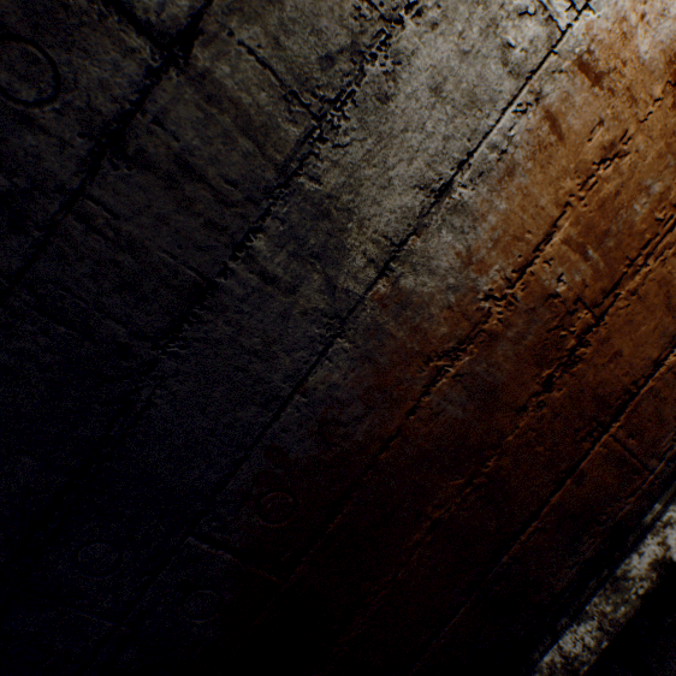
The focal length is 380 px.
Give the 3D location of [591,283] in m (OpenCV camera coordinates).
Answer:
(0.79, -0.17, 1.19)

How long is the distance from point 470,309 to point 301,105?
0.69 meters

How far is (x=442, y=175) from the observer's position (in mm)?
1024

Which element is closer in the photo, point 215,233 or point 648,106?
point 215,233

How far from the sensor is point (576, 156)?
1093 millimetres

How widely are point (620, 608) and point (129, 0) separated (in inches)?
92.4

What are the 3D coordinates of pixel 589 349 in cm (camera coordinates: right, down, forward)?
(82, 4, 124)

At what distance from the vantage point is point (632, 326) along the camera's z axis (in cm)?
125

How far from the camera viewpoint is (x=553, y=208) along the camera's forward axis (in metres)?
1.11

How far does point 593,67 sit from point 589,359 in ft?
2.73

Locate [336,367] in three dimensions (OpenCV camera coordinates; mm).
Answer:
(-4, 84, 1068)

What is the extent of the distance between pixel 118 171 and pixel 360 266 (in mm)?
591

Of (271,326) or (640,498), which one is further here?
(640,498)

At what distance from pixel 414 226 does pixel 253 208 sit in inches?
16.5

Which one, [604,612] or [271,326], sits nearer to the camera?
[271,326]

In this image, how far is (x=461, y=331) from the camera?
113cm

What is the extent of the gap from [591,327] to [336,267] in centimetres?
85

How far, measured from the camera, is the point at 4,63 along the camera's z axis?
2.47 ft

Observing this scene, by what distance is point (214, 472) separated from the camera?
1055 millimetres

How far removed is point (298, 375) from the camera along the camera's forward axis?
1.05 metres

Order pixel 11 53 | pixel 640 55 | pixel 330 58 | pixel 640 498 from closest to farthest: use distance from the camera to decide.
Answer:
pixel 11 53
pixel 330 58
pixel 640 55
pixel 640 498

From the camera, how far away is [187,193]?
2.97ft

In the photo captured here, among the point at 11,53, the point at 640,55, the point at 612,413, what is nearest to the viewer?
the point at 11,53
